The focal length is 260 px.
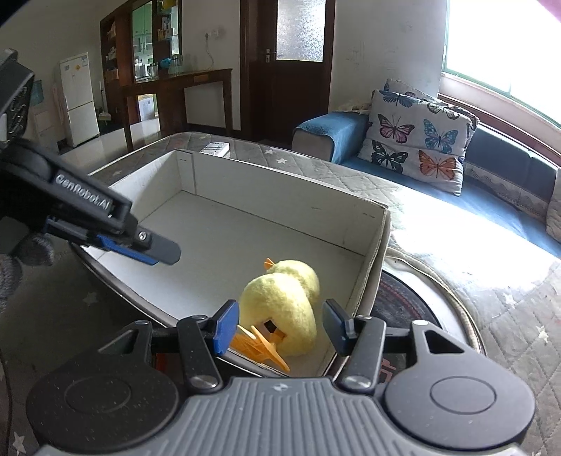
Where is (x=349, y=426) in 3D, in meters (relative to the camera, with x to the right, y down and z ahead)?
(0.013, 0.037, 0.041)

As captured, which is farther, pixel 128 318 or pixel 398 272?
pixel 398 272

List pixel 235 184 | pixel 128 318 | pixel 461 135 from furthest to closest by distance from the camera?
pixel 461 135 → pixel 235 184 → pixel 128 318

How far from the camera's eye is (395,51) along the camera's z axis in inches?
49.79

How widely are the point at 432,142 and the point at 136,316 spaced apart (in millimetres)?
1479

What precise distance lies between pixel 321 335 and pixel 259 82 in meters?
2.468

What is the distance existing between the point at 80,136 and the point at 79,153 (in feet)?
1.259

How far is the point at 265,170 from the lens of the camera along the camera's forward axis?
0.907ft

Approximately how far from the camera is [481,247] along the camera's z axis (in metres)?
0.298

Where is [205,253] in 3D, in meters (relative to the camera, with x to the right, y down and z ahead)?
(-0.081, 0.011, 0.264)

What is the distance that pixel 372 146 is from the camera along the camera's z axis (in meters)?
1.329

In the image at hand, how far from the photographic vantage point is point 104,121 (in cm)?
314.9

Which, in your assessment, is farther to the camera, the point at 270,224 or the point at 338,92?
the point at 338,92

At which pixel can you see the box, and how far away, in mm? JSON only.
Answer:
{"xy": [281, 189], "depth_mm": 280}

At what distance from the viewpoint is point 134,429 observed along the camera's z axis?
3.5cm

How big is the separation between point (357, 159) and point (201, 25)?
209.8cm

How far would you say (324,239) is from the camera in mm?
285

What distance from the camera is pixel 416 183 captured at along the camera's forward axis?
1.187m
